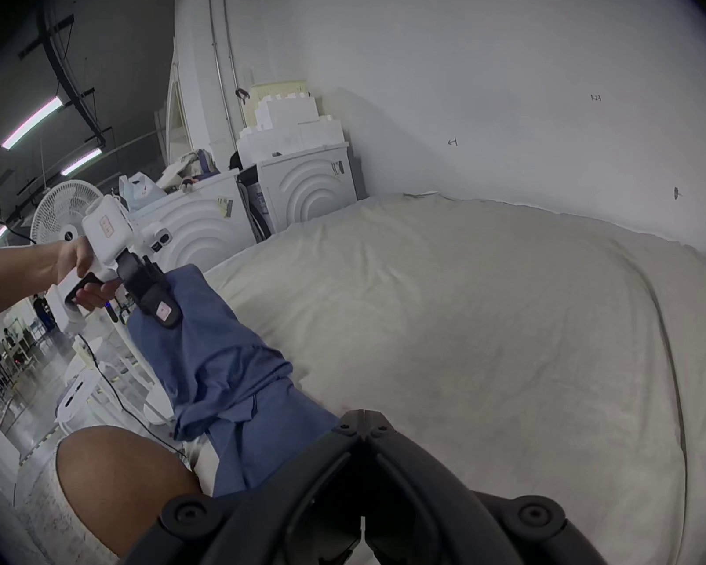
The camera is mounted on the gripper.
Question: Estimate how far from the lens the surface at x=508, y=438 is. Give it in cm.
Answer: Approx. 16.6 centimeters

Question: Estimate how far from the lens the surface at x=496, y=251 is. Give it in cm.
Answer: Approx. 47.3 centimeters

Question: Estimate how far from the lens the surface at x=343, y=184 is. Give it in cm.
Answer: Approx. 134.8 centimeters

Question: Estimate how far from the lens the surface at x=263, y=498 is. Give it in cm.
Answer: Approx. 4.5 centimeters

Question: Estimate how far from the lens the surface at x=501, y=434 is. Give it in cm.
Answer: Approx. 17.3 centimeters

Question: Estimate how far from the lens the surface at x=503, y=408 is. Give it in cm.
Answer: Approx. 19.5 centimeters

